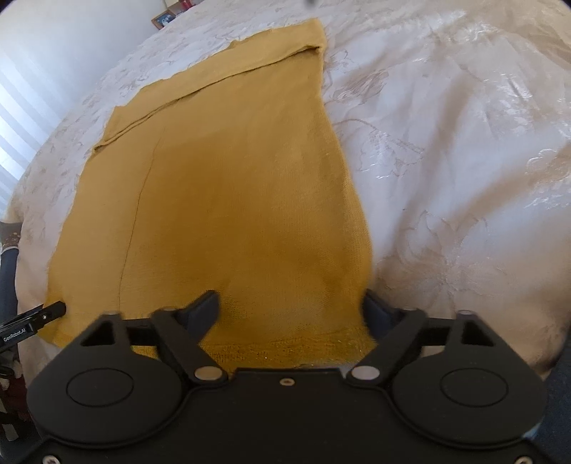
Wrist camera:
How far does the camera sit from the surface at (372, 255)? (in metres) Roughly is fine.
0.14 m

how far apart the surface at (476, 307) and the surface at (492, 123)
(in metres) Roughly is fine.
0.13 m

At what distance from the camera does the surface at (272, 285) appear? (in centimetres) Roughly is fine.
15 cm

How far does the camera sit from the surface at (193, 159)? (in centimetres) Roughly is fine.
23 cm

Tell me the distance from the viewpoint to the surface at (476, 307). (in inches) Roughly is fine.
4 in

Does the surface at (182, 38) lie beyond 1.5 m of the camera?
No

